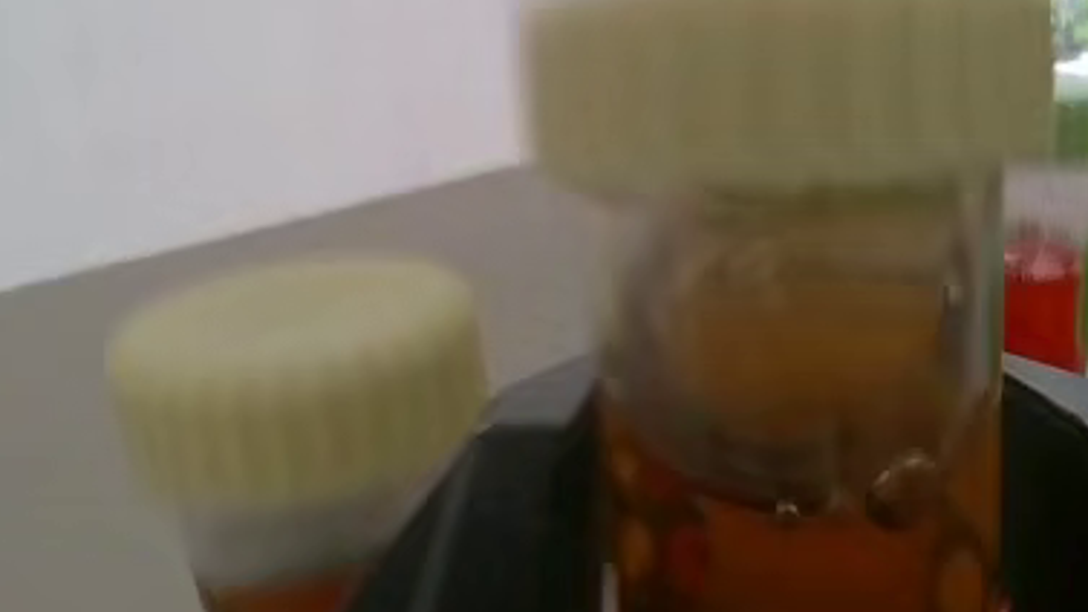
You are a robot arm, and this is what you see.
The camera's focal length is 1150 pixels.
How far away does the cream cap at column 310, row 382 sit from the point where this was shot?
10 cm

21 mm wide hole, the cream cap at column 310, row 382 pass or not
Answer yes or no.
No

